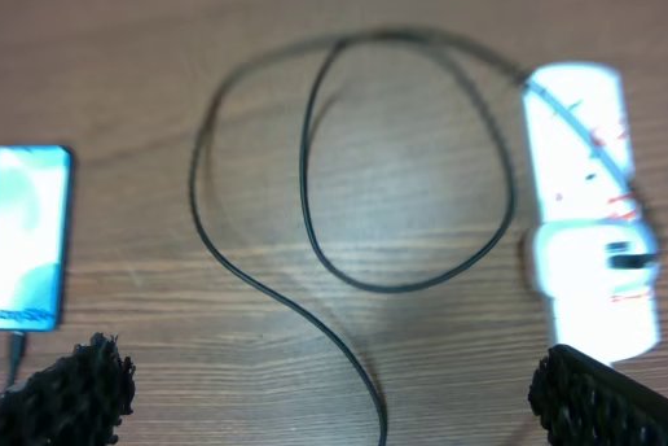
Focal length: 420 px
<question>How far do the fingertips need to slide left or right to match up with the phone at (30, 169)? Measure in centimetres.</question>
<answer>It comes to 28.1 centimetres left.</answer>
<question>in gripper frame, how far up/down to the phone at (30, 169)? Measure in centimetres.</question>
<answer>You'd move 4.9 centimetres down.</answer>
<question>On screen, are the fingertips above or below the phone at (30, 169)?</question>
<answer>The fingertips appear below the phone at (30, 169) in the image.</answer>
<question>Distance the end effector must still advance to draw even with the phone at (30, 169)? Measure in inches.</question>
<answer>About 11.0 inches, forward only.</answer>
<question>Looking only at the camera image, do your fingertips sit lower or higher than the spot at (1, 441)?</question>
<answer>In the camera image, the fingertips appear higher than the spot at (1, 441).</answer>
